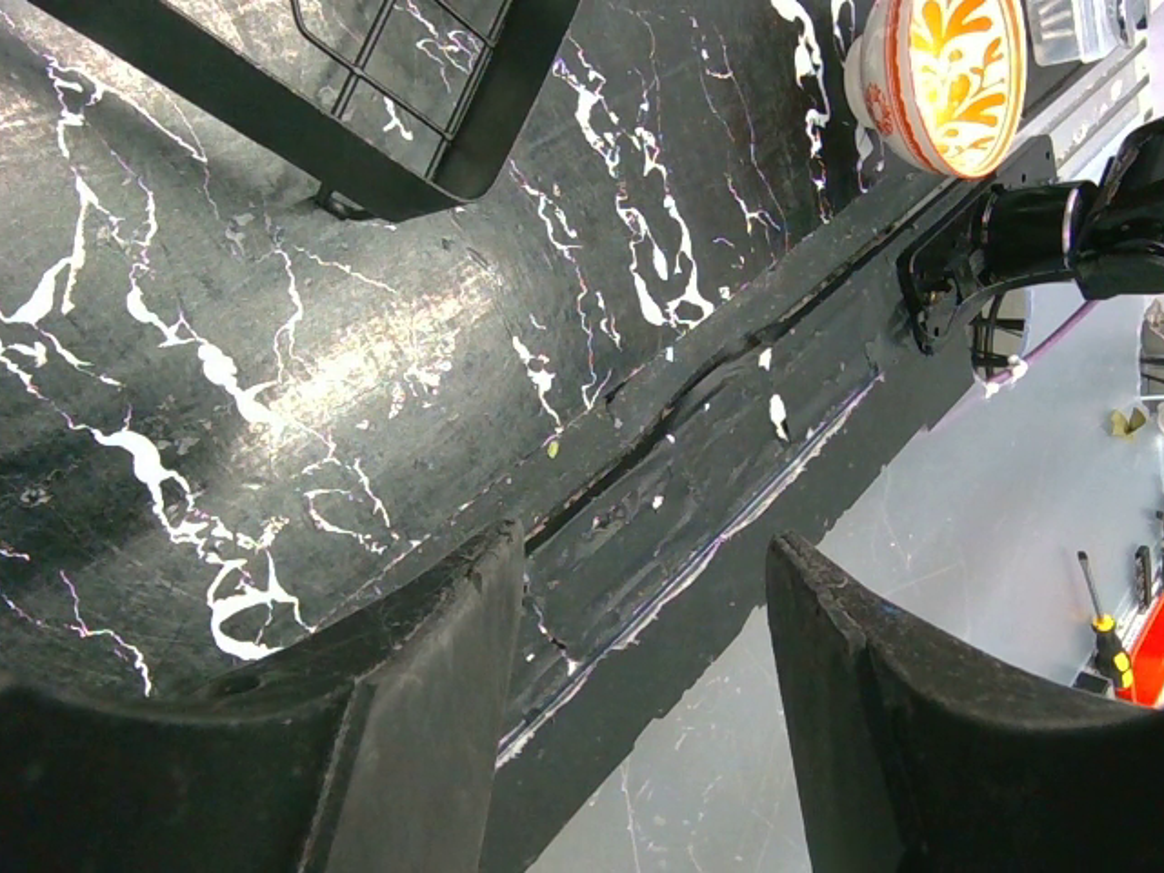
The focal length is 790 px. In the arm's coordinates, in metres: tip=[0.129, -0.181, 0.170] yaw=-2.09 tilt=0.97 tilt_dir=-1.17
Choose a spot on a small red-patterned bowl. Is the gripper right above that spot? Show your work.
Small red-patterned bowl: at (964, 91)
Where the gripper would land: (334, 439)
Error right in the picture: about 0.339 m
Error up in the picture: about 0.166 m
Picture right, in the arm's axes = (cos(yaw), sin(yaw)) = (cos(-2.09), sin(-2.09)) = (-0.496, -0.868)
Picture up, in the arm's axes = (-sin(yaw), cos(yaw)) = (0.868, -0.496)
Move = error right * picture right + error up * picture up = 0.339 * (-0.496, -0.868) + 0.166 * (0.868, -0.496) = (-0.024, -0.377) m
New position = tip + move = (0.129, -0.181) + (-0.024, -0.377) = (0.105, -0.558) m
Length of the move = sqrt((-0.024)^2 + (-0.377)^2) = 0.378 m
Lined up (within 0.02 m)? 0.378 >= 0.02, so no
